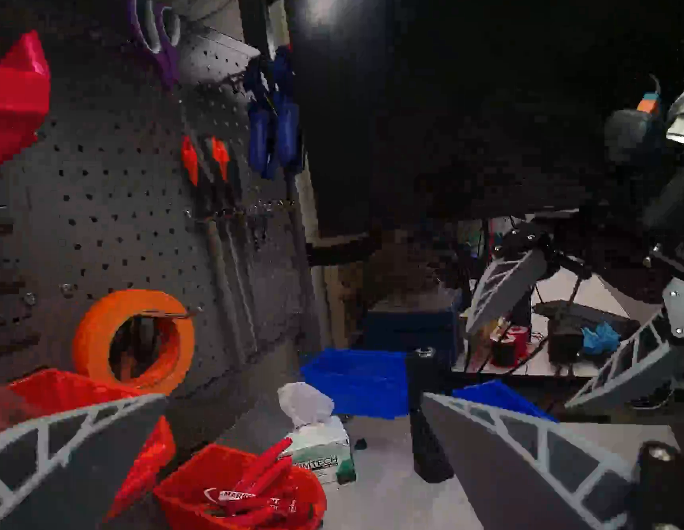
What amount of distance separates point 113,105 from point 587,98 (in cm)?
57.6

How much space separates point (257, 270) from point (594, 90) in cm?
53.1

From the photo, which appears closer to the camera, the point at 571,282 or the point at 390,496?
the point at 390,496

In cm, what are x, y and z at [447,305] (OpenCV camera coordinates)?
(26.2, 9.8, 96.6)

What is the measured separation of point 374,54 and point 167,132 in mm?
280

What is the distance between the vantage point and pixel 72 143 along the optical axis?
34.7 centimetres

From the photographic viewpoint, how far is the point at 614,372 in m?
0.184

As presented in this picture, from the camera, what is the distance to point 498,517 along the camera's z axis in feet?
0.257

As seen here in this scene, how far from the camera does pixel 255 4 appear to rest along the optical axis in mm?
684

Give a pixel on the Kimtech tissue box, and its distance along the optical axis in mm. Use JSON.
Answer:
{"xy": [321, 452], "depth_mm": 575}

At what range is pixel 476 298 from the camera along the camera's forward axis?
0.898 feet

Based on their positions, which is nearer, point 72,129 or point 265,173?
point 72,129

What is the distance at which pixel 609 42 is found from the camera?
0.468m

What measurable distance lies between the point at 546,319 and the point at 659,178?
40.97 inches

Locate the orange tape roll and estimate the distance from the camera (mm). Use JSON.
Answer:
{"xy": [137, 341], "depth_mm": 374}

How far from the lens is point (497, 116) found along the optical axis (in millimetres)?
499

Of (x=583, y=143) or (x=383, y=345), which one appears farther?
(x=383, y=345)

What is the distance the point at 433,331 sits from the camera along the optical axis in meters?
0.932

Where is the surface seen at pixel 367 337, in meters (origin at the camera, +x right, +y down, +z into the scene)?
(0.071, 0.185, 0.991)
